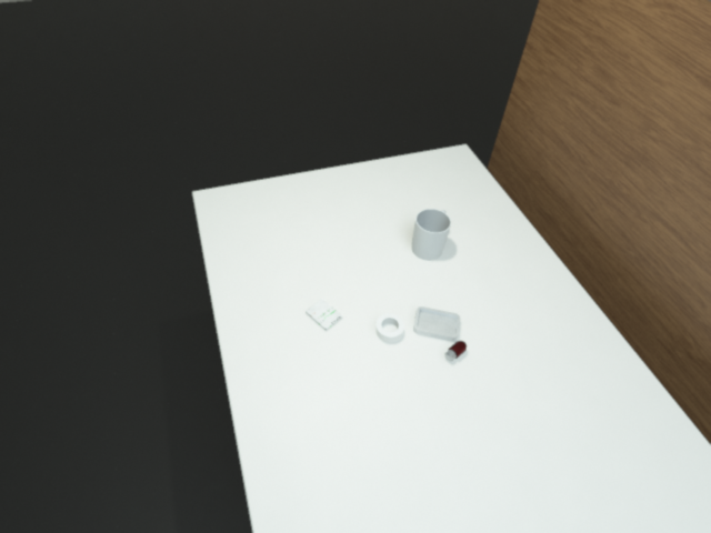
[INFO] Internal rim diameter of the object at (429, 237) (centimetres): 6.7
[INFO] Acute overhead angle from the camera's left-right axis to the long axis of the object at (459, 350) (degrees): 41
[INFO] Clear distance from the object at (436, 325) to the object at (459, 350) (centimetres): 0.8
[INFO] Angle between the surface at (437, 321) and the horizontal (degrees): 0
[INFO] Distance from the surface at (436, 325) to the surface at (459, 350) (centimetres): 6.9
